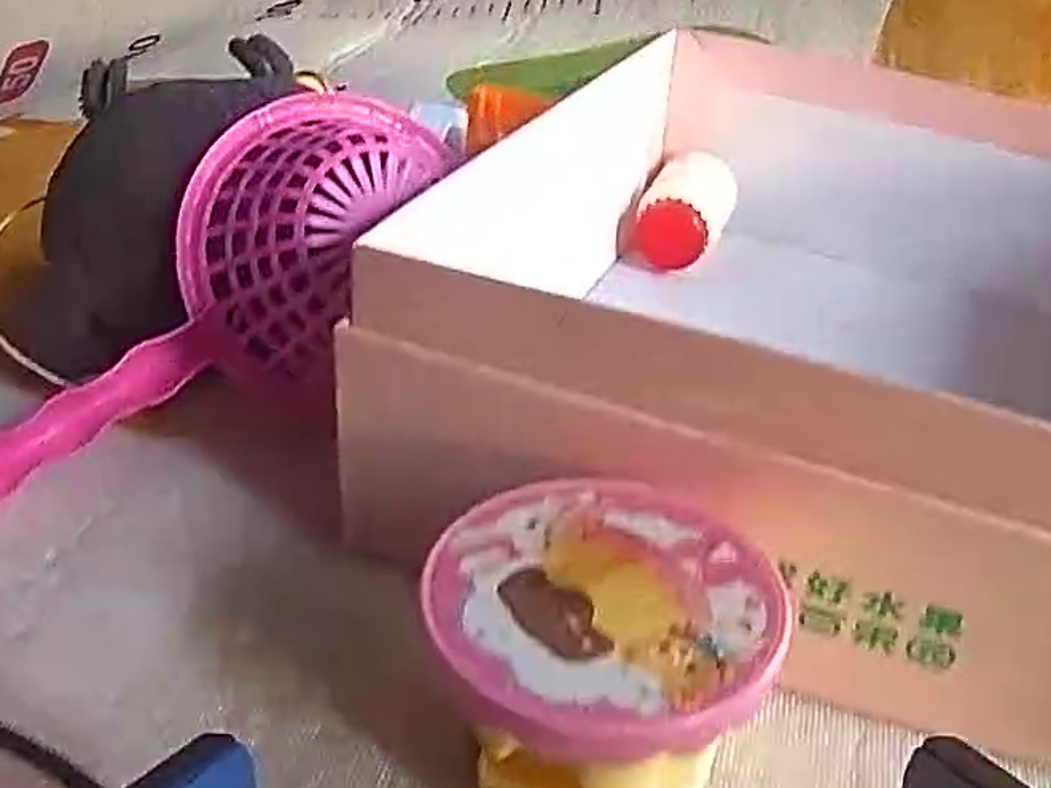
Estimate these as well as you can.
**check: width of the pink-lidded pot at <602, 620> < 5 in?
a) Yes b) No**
a

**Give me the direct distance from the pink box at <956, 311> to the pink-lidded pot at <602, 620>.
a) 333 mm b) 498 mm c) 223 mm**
c

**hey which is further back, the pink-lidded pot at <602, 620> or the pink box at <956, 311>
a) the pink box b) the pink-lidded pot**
a

